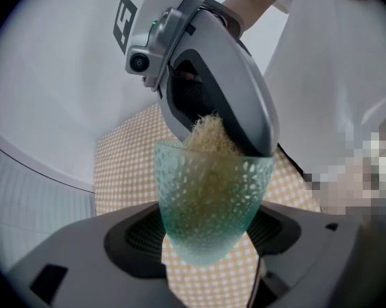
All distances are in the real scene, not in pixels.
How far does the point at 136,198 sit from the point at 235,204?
11.43 inches

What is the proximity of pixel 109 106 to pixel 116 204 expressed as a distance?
40.1 centimetres

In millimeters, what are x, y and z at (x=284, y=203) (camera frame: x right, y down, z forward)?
(201, 115, 168)

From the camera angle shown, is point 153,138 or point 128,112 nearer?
point 153,138

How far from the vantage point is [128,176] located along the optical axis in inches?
11.51

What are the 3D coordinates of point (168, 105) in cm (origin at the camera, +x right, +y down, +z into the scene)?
(-2.3, -4.4, 8.8)

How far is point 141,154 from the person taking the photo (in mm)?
316

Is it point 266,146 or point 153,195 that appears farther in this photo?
point 153,195

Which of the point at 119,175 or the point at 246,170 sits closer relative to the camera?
the point at 246,170

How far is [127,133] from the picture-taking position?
0.386m

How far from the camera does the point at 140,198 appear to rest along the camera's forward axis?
25.3 centimetres

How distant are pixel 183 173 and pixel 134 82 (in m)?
0.497

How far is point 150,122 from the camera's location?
1.241ft

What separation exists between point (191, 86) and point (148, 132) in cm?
31.5

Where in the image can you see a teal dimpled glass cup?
(212, 202)

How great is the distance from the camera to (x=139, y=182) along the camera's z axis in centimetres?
27.5

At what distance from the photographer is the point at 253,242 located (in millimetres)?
59

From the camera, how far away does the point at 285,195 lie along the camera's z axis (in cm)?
17.6
